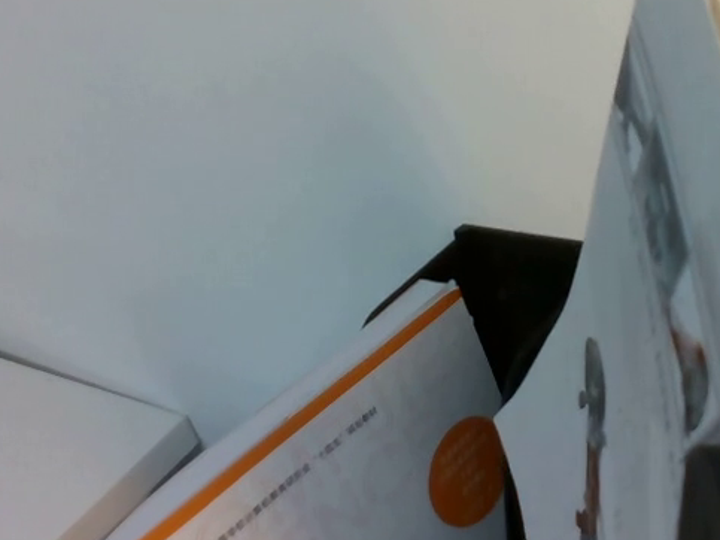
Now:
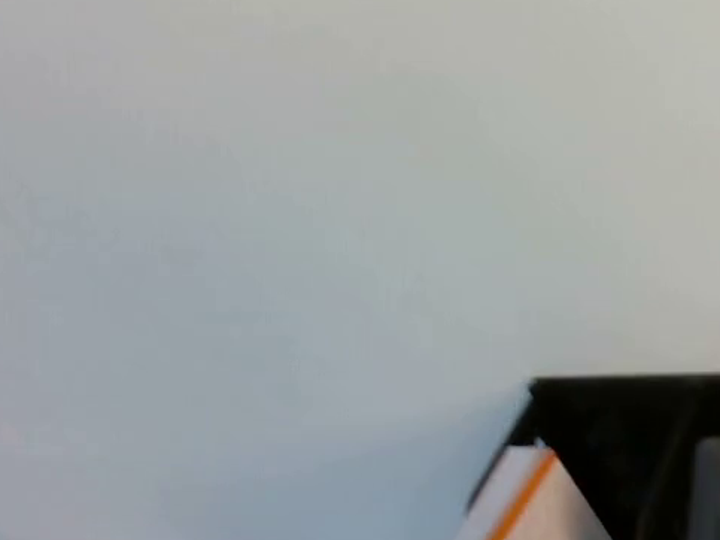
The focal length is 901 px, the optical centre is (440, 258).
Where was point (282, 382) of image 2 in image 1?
[233, 202]
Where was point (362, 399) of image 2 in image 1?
[305, 232]
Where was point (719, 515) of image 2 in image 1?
on the gripper
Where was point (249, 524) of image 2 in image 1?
[180, 334]
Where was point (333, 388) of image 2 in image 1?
[279, 216]
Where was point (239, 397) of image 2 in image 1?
[190, 208]
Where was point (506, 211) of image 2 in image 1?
[471, 72]
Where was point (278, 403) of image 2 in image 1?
[225, 221]
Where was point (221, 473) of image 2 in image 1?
[161, 280]
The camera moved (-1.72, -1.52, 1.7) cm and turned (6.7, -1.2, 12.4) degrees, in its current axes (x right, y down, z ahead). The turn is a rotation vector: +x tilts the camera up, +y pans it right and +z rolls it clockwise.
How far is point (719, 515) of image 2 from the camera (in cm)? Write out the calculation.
Match in image 1: it moves with the camera, so can't triangulate
Depth by eye: about 9.9 cm
